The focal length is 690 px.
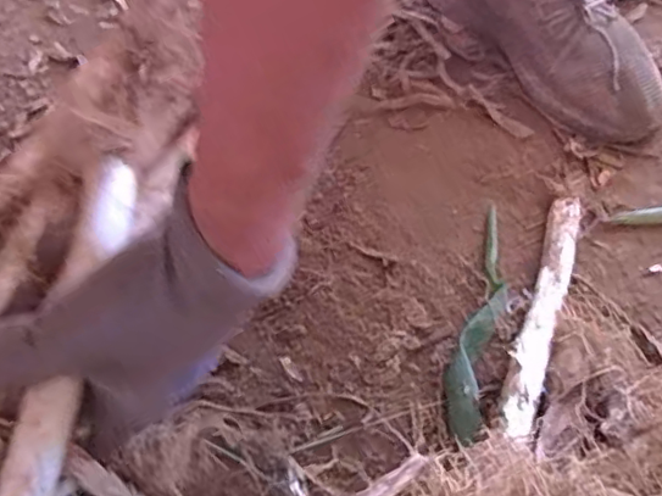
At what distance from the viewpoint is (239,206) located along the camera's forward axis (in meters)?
0.25

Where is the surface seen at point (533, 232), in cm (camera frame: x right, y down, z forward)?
(14.4, -1.1, 49.1)

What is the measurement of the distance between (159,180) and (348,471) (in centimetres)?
19.3

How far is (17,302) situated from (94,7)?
1.443 feet

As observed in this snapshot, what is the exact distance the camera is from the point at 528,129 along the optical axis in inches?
21.46

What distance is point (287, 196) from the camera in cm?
25.7

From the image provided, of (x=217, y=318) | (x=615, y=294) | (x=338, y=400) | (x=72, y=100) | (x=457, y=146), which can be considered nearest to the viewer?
(x=217, y=318)

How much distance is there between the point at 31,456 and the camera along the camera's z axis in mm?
268

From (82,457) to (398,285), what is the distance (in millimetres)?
235

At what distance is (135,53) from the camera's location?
1.253ft

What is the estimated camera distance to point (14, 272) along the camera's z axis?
1.035ft

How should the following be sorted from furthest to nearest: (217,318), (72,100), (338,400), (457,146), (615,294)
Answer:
1. (457,146)
2. (615,294)
3. (338,400)
4. (72,100)
5. (217,318)

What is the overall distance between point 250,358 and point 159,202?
13.5 cm

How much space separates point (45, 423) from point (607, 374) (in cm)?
30.0

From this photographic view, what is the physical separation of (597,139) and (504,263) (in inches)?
5.59

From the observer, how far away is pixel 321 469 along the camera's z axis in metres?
0.39

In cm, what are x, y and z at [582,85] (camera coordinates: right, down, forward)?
(19.5, -12.6, 53.3)

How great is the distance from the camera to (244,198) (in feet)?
0.81

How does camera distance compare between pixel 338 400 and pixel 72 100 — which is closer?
pixel 72 100

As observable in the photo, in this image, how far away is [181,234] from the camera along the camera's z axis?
26.0 cm

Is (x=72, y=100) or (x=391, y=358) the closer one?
(x=72, y=100)

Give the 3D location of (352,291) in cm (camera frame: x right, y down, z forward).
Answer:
(1.5, 2.9, 46.0)

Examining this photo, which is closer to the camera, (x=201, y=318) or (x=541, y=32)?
(x=201, y=318)
